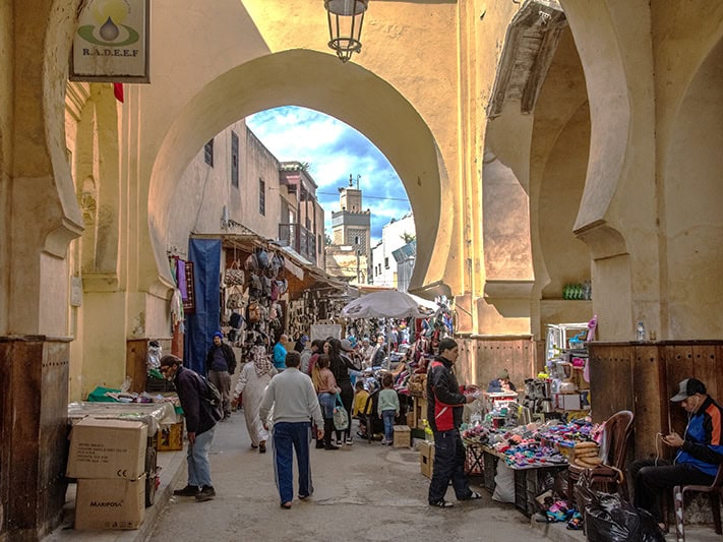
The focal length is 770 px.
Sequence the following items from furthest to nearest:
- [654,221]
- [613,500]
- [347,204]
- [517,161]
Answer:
[347,204]
[517,161]
[654,221]
[613,500]

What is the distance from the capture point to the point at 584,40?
691 cm

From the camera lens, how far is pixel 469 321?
11346 millimetres

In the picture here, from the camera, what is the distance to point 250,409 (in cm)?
1092

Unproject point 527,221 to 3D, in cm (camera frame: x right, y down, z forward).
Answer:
(233, -70, 1089)

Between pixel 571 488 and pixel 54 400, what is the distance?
413cm

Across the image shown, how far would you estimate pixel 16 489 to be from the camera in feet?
16.9

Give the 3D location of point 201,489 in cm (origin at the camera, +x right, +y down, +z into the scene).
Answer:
(-160, 220, 773)

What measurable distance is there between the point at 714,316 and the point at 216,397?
4628mm

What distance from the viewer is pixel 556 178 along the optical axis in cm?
1201

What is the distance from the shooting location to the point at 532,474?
6.91m

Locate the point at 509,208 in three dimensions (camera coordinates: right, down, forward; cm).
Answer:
(209, -87, 1089)

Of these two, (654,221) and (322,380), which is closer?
(654,221)

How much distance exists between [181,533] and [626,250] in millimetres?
4315

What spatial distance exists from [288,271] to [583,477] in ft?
45.0

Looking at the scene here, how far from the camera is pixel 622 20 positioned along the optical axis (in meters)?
6.33

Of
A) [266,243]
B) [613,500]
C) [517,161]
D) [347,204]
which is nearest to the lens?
[613,500]

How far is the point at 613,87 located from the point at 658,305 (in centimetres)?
183

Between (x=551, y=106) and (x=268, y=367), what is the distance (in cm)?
564

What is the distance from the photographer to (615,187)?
6.14 metres

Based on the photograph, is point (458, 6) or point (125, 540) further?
point (458, 6)

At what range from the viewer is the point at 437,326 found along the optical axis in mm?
13146

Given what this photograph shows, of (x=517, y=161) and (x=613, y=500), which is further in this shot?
(x=517, y=161)
